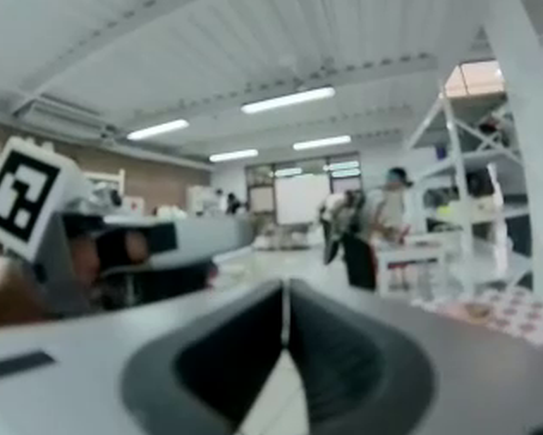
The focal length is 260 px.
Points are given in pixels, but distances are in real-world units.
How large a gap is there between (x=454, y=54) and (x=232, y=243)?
2.991 meters

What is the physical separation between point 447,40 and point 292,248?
199.09 inches

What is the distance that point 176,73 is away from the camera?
267.1 cm

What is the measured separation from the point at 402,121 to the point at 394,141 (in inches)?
23.11

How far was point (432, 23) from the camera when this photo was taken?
1.804 m

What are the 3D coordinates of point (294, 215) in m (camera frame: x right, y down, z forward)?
(0.495, -0.029, 5.549)

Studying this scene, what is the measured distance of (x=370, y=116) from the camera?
4.375m

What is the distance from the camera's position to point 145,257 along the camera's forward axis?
16.7 cm

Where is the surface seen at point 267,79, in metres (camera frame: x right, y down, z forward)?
(-0.071, -1.767, 3.011)

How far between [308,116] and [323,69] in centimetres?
165.6

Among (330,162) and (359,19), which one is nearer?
(359,19)

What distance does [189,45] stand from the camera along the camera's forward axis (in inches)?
85.40

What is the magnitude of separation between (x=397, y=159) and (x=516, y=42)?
12.843 feet

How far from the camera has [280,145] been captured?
16.183ft

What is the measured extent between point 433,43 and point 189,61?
2.831m

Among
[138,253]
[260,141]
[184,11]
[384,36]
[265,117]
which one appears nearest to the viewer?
[138,253]

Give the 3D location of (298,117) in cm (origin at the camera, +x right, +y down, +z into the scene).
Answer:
(49.1, -183.1, 448.8)

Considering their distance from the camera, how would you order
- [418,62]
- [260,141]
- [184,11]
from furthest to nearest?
[260,141] > [418,62] > [184,11]

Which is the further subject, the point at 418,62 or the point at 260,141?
the point at 260,141

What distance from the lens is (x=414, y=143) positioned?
264.7 centimetres

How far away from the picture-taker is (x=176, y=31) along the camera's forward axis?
6.302 ft

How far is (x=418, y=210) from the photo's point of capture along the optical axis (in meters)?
5.262

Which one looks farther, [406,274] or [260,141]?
[260,141]
